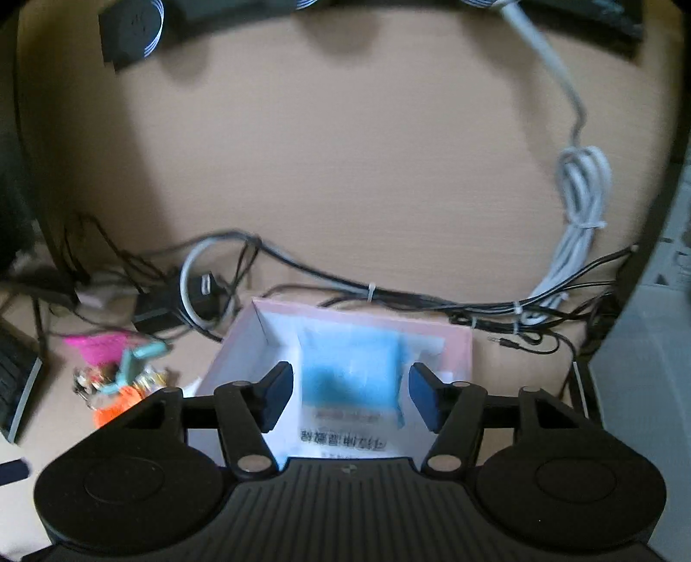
Input: Work out how far the spot at pixel (176, 184) is from the spot at pixel (552, 153). Use millimeters. Tell me briefly.
Output: About 372mm apart.
Input: Let me know the depth of the spot at pixel (295, 335). Use millimeters. Tell me briefly.
Output: Somewhere near 290mm.
Input: Estimate the camera's range to the spot at pixel (552, 153). Use millimeters. Answer in a sentence.
Output: It's about 213mm away.
Input: Say which is more distant from the camera: the spot at pixel (176, 184) or the spot at pixel (255, 274). Answer in a sentence.
Output: That's the spot at pixel (255, 274).
Input: Estimate how far the spot at pixel (255, 274) lies from the spot at pixel (295, 335) in the physical scene. Use millimeters. Tell me briefly.
Output: Just about 115mm.
Input: Could you estimate how far the spot at pixel (147, 87) is from the camera? Use millimeters. Tell me briefly.
Output: Close to 233mm.
Input: If I'm looking through this camera, how far away is the spot at pixel (348, 29)? Use millimeters. Tell me briefly.
Output: Depth: 186mm.
Input: How far would I have to move to get from the spot at pixel (147, 87) to the spot at pixel (348, 29) in a straight line? Use millimeters. Answer in a sentence.
Output: My estimate is 213mm.
